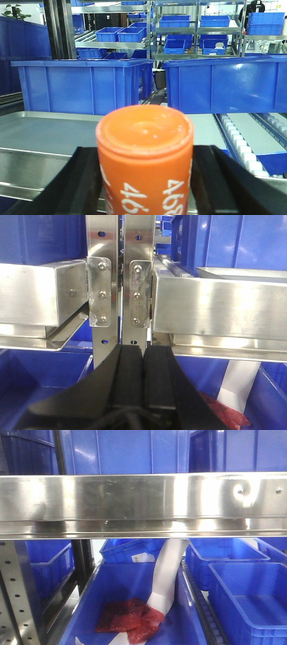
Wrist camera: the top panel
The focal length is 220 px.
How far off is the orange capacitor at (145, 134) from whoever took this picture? The camera is 91 millimetres from the orange capacitor at (145, 134).
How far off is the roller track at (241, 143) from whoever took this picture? The camera is 503 millimetres from the roller track at (241, 143).
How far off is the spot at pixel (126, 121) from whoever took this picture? The camera is 101 millimetres from the spot at pixel (126, 121).
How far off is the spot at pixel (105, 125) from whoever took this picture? The camera is 99 millimetres from the spot at pixel (105, 125).
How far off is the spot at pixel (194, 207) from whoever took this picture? The camera is 327 millimetres from the spot at pixel (194, 207).
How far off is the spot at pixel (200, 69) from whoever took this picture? The camera is 699 millimetres from the spot at pixel (200, 69).
